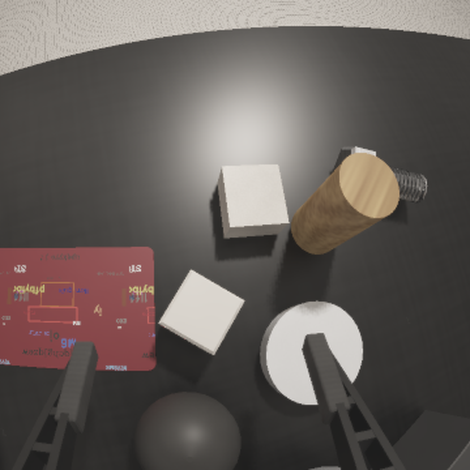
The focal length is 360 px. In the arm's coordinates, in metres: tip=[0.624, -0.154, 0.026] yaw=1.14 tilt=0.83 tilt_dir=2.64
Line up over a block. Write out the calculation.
Block: at (201, 312)
Going straight down, the gripper lands at: (192, 344)
Gap right in the picture ≈ 0.003 m
Gap up in the picture ≈ 0.012 m
Picture right, in the arm's axes = (cos(yaw), sin(yaw)) = (cos(1.14), sin(1.14)) = (0.418, 0.909)
Picture up, in the arm's axes = (-sin(yaw), cos(yaw)) = (-0.909, 0.418)
Move = gap right * picture right + gap up * picture up = 0.003 * (0.418, 0.909) + 0.012 * (-0.909, 0.418) = (-0.010, 0.008) m
Target = tip + move = (0.624, -0.154) + (-0.010, 0.008) = (0.614, -0.146) m
Distance to move = sqrt((-0.010)^2 + 0.008^2) = 0.013 m
Lined up already (within 0.02 m)? 0.013 < 0.02, so yes
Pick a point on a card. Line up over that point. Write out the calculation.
Card: at (65, 306)
Going straight down, the gripper lands at: (192, 344)
Gap right in the picture ≈ -0.055 m
Gap up in the picture ≈ 0.017 m
Picture right, in the arm's axes = (cos(yaw), sin(yaw)) = (cos(1.14), sin(1.14)) = (0.418, 0.909)
Picture up, in the arm's axes = (-sin(yaw), cos(yaw)) = (-0.909, 0.418)
Move = gap right * picture right + gap up * picture up = -0.055 * (0.418, 0.909) + 0.017 * (-0.909, 0.418) = (-0.038, -0.043) m
Target = tip + move = (0.624, -0.154) + (-0.038, -0.043) = (0.586, -0.197) m
Distance to move = sqrt((-0.038)^2 + (-0.043)^2) = 0.057 m
Lined up already (within 0.02 m)? 0.057 >= 0.02, so no
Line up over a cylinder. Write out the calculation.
Cylinder: at (346, 204)
Going straight down, the gripper lands at: (192, 344)
Gap right in the picture ≈ 0.051 m
Gap up in the picture ≈ 0.043 m
Picture right, in the arm's axes = (cos(yaw), sin(yaw)) = (cos(1.14), sin(1.14)) = (0.418, 0.909)
Picture up, in the arm's axes = (-sin(yaw), cos(yaw)) = (-0.909, 0.418)
Move = gap right * picture right + gap up * picture up = 0.051 * (0.418, 0.909) + 0.043 * (-0.909, 0.418) = (-0.018, 0.064) m
Target = tip + move = (0.624, -0.154) + (-0.018, 0.064) = (0.606, -0.090) m
Distance to move = sqrt((-0.018)^2 + 0.064^2) = 0.066 m
Lined up already (within 0.02 m)? 0.066 >= 0.02, so no
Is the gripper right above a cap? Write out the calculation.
Cap: at (289, 344)
Going straight down, the gripper lands at: (192, 344)
Gap right in the picture ≈ 0.039 m
Gap up in the picture ≈ -0.002 m
Picture right, in the arm's axes = (cos(yaw), sin(yaw)) = (cos(1.14), sin(1.14)) = (0.418, 0.909)
Picture up, in the arm's axes = (-sin(yaw), cos(yaw)) = (-0.909, 0.418)
Move = gap right * picture right + gap up * picture up = 0.039 * (0.418, 0.909) + (-0.002) * (-0.909, 0.418) = (0.018, 0.035) m
Target = tip + move = (0.624, -0.154) + (0.018, 0.035) = (0.642, -0.119) m
Distance to move = sqrt(0.018^2 + 0.035^2) = 0.039 m
Lined up (within 0.02 m)? 0.039 >= 0.02, so no
